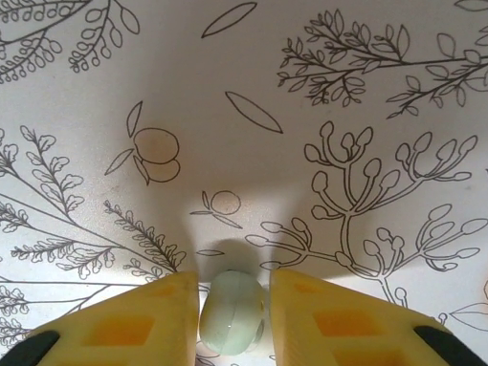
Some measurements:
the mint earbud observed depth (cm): 8.6
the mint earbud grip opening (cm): 1.5
